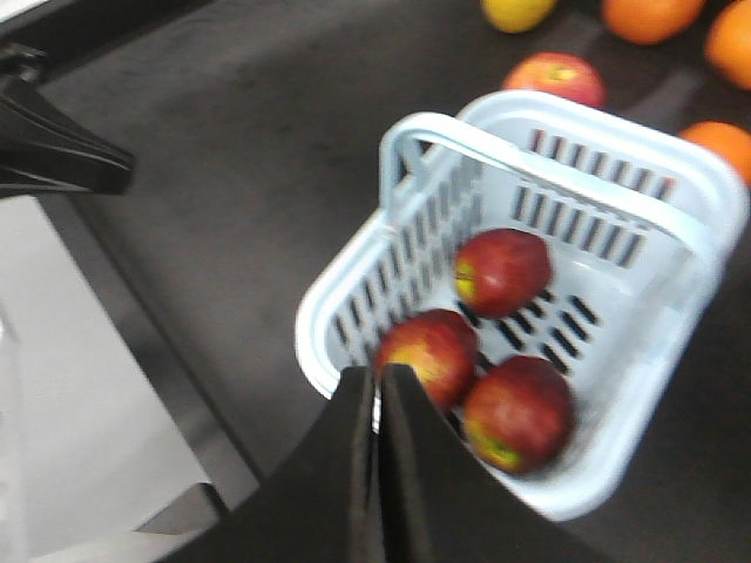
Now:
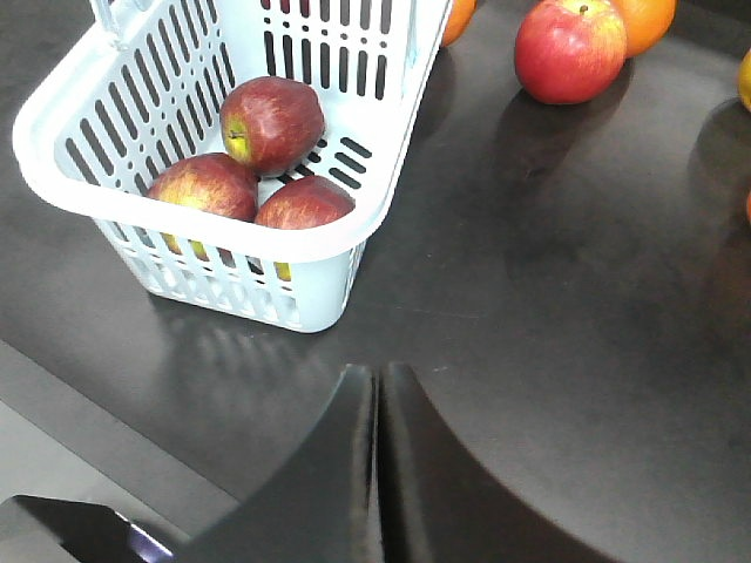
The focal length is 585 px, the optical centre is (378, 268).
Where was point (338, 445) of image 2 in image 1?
on the gripper
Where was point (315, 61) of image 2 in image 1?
[560, 219]
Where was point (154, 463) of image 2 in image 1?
out of view
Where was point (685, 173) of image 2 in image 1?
out of view
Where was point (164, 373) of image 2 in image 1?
hidden
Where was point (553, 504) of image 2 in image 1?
out of view
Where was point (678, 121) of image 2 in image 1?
out of view
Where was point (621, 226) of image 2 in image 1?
out of view
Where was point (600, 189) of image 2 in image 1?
out of view
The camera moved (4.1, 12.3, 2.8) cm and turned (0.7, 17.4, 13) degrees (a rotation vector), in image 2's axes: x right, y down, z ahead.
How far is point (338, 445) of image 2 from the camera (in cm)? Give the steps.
In image 1: it moves with the camera, so can't triangulate
Estimated depth ≈ 8.6 cm
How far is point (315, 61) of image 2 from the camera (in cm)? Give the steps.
In image 1: (560, 219)
Lens distortion: small
Corrected for the turn = (560, 219) rotated by (-0.7, -17.4, -13) degrees = (364, 210)
Parallax in y = 210 − 61 = 149 px
Pixels from centre = 210 − 268 = -58 px
Depth = (focal length × move down − pixels from centre × move ahead) / parallax = (585 × 12.3 − (-58) × 2.8) / 149 = (7195.5 − (-162.4)) / 149 = 7357.9 / 149 = 49.4 cm
